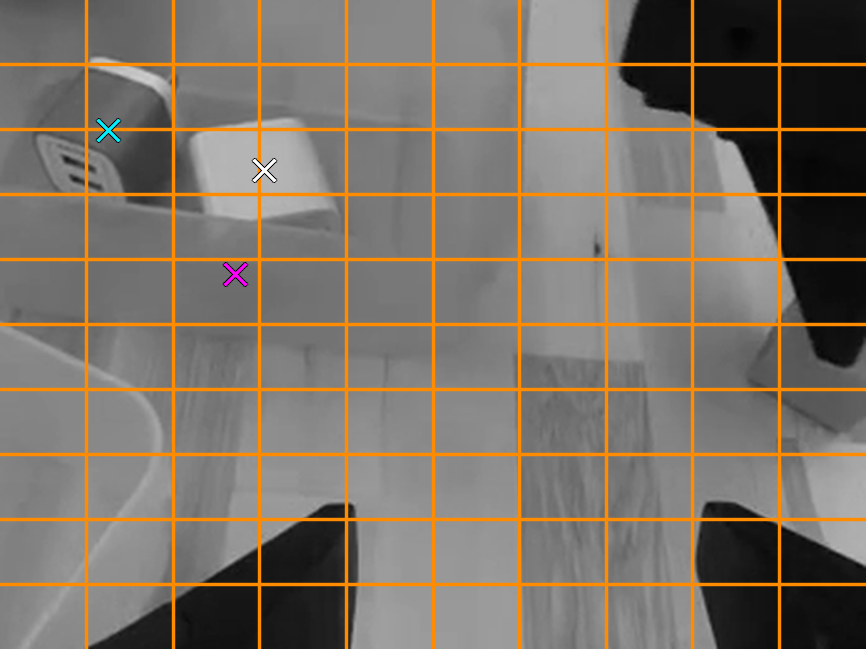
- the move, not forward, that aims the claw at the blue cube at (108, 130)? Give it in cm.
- Left 12.3 centimetres; up 5.0 centimetres
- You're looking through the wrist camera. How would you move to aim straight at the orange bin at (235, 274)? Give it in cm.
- Left 7.5 centimetres; up 1.2 centimetres
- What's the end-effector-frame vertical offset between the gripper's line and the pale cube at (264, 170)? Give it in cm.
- Up 3.7 centimetres
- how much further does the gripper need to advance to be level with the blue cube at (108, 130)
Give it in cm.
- 17.0 centimetres
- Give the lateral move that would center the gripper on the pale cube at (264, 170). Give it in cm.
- Left 7.6 centimetres
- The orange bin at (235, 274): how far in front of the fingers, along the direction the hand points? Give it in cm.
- 13.0 centimetres
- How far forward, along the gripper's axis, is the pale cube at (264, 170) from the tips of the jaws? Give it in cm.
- 17.8 centimetres
